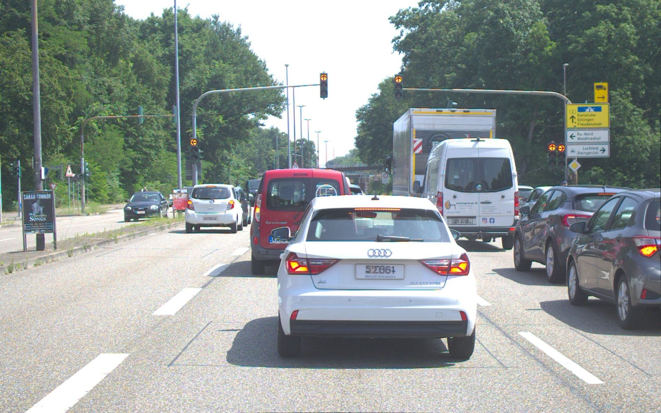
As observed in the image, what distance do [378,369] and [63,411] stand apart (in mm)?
2869

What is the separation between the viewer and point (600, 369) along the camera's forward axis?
9.82 m

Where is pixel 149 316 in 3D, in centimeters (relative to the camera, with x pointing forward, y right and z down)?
(1349, -205, 130)

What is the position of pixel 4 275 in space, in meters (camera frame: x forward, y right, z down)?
(18.51, -5.08, 1.14)

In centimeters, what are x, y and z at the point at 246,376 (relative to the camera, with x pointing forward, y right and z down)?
(936, -65, 137)

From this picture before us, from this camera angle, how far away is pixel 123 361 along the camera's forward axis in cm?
1007

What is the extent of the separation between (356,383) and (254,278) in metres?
9.99

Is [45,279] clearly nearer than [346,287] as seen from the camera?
No

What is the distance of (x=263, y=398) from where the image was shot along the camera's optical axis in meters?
8.33

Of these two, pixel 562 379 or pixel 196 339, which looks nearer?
pixel 562 379

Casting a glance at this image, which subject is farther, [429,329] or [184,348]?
[184,348]

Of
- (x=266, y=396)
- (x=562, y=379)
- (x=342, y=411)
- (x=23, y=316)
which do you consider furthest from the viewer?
(x=23, y=316)

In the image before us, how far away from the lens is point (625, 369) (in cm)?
990

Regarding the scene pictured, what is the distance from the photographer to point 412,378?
30.6ft

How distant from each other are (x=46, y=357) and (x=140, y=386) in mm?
1827

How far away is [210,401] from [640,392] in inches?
126

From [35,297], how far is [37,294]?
0.62 metres

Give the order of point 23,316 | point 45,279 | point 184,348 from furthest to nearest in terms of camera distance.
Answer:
point 45,279
point 23,316
point 184,348

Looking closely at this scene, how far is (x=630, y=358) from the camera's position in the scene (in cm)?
1053

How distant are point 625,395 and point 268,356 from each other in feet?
10.5

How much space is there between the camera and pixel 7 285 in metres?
17.2

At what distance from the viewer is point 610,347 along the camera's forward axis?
37.1 ft

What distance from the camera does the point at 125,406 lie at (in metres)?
8.07
